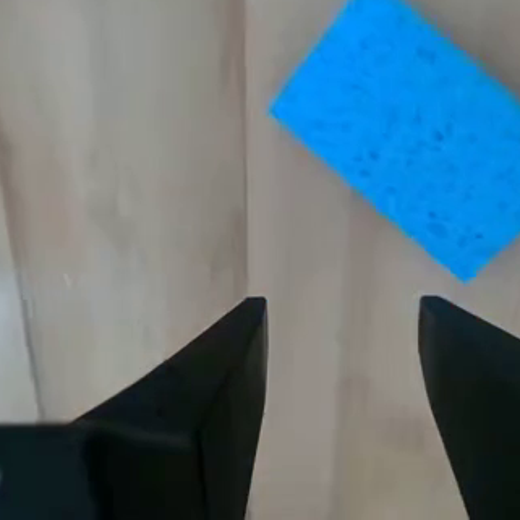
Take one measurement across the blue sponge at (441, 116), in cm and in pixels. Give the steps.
Physical span ≈ 6.2 cm
Edges: (369, 200), (483, 69)
Span in the image = √((483 - 369)² + (200 - 69)²) = 174 px
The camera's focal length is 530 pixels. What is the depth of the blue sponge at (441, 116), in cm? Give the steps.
Distance from the camera = focal length × physical span / span in the image = 530 × 6.2 / 174 = 18.9 cm
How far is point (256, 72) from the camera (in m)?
0.22
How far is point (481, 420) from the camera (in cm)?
7.8
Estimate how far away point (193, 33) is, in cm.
21.9
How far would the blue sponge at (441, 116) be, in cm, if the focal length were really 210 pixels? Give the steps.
Distance from the camera = focal length × physical span / span in the image = 210 × 6.2 / 174 = 7.5 cm
